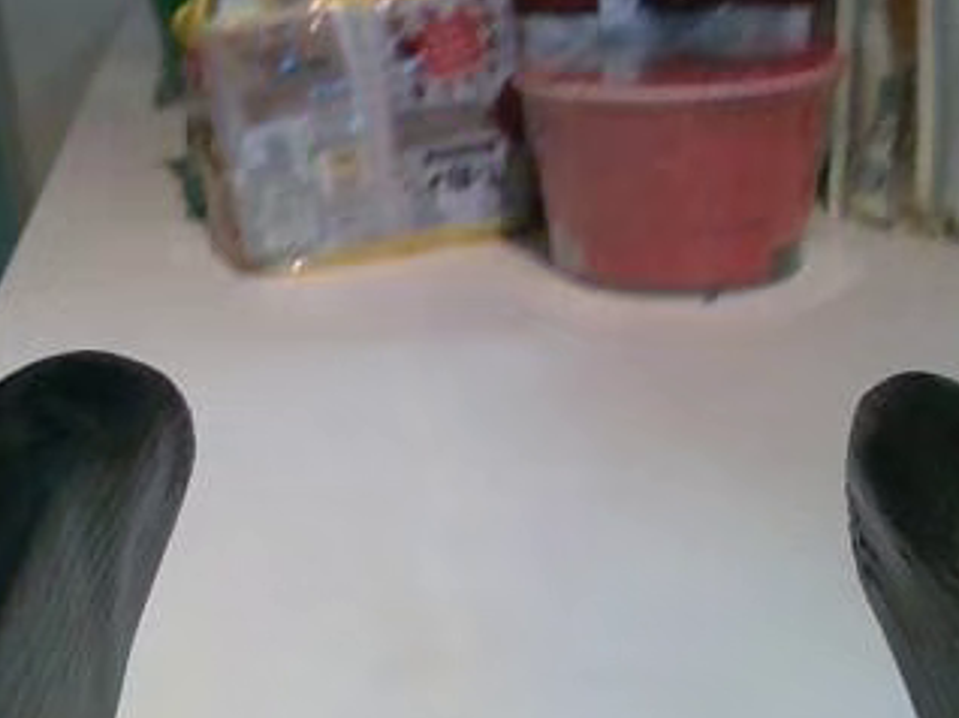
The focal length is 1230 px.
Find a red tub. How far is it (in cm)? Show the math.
Location: (677, 170)
Edge pixels: (540, 182), (817, 167)
Size in pixels = √((817 - 540)² + (182 - 167)²) = 277 px
Real size ≈ 10.5 cm
Distance from the camera = focal length · real size / size in pixels = 1230 · 10.5 / 277 = 46.6 cm
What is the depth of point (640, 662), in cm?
26.5
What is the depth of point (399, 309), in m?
0.492
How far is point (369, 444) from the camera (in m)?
0.379
